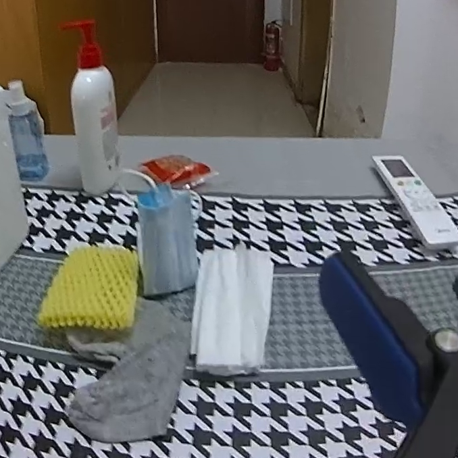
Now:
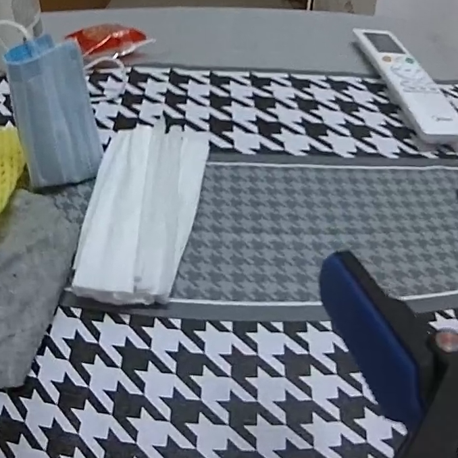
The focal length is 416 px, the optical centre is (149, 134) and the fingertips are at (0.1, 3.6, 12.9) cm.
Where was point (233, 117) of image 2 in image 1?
[286, 239]
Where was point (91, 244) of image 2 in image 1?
[205, 336]
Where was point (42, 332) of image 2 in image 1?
[175, 396]
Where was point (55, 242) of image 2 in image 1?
[179, 336]
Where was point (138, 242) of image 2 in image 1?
[240, 333]
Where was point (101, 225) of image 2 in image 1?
[210, 323]
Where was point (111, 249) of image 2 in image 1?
[221, 339]
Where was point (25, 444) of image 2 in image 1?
out of view
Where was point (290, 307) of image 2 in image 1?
[339, 370]
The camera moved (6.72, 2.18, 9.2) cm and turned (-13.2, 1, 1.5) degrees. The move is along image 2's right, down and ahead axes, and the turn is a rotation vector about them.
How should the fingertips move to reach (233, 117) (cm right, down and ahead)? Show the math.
Same point in image 1: (286, 239)
Lens distortion: too large to triangulate
Depth ≈ 31.1 cm
Right of the camera = (x - centre x) × depth / focal length = (233 - 149) × 31.1 / 416 = 6.3 cm
Down from the camera = (y - centre y) × depth / focal length = (117 - 134) × 31.1 / 416 = -1.3 cm
Offset = (right, down, depth) - fingertips = (6.3, -1.3, 31.1) - (0.1, 3.6, 12.9) = (6.2, -4.9, 18.2) cm
Between the fingers? no
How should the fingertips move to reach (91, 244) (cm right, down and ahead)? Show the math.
Same point in image 1: (205, 336)
Lens distortion: too large to triangulate
Depth ≈ 20.0 cm
Right of the camera ≈ -2.9 cm
Down from the camera ≈ 5.5 cm
Offset = (right, down, depth) - fingertips = (-2.9, 5.5, 20.0) - (0.1, 3.6, 12.9) = (-3.0, 1.9, 7.1) cm
Between the fingers? no
